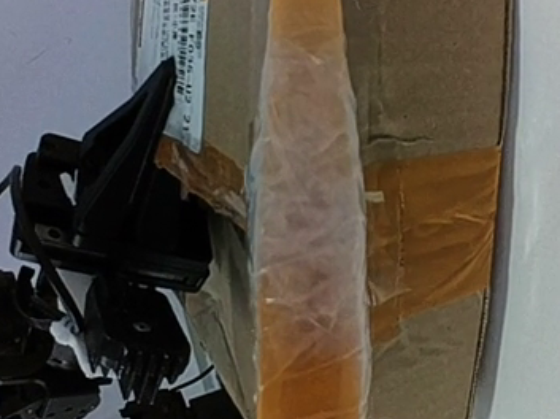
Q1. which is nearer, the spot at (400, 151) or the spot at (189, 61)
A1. the spot at (400, 151)

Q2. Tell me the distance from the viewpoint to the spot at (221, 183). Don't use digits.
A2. twenty centimetres

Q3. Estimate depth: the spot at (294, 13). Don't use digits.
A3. eight centimetres

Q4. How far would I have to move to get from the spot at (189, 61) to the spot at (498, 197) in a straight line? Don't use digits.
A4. thirteen centimetres

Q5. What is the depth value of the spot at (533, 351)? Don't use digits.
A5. nineteen centimetres

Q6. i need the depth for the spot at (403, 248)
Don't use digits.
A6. sixteen centimetres

